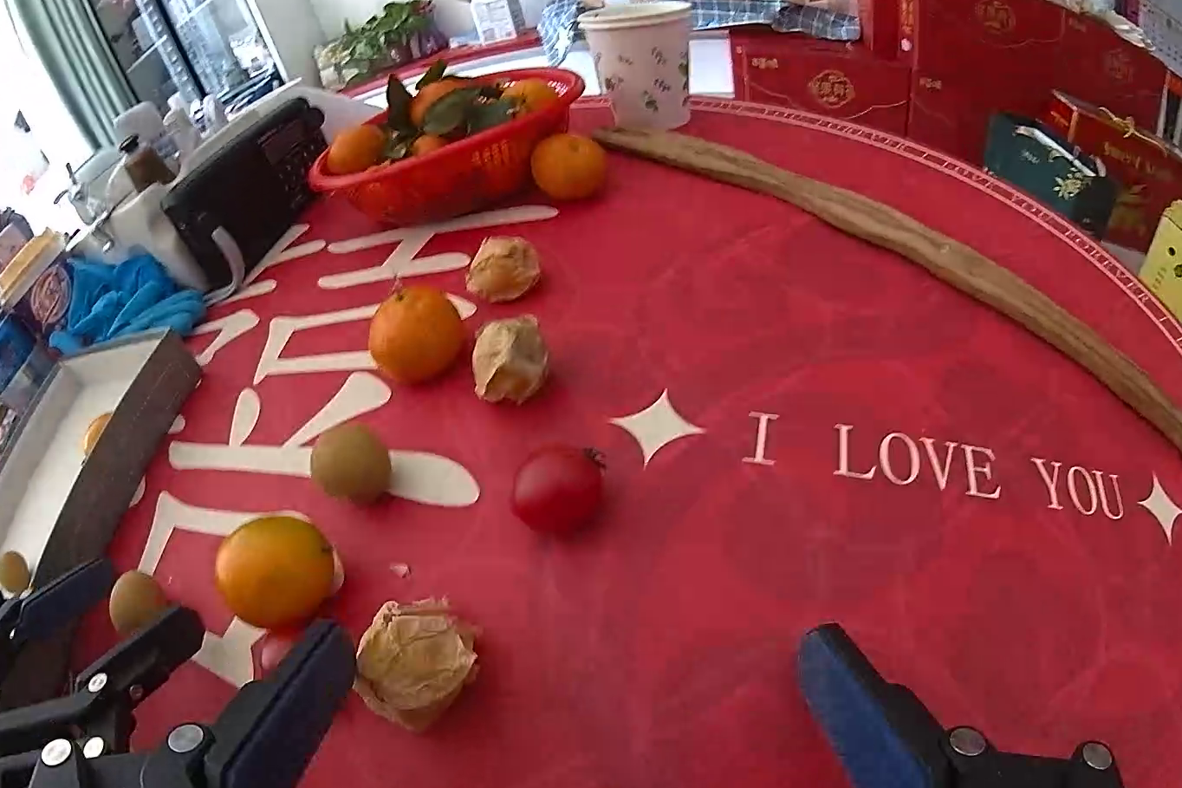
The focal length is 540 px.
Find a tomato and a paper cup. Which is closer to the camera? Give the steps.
Tomato: pixel (558, 488), depth ~ 13.5 cm
Paper cup: pixel (640, 63), depth ~ 25.0 cm
Comparison: 13.5 < 25.0
Closer: tomato
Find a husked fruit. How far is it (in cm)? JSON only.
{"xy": [415, 661], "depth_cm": 11.1}
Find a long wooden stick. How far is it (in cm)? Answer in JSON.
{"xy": [959, 270], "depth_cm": 16.4}
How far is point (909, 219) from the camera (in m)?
0.187
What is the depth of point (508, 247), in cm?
19.8
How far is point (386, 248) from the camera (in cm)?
26.7
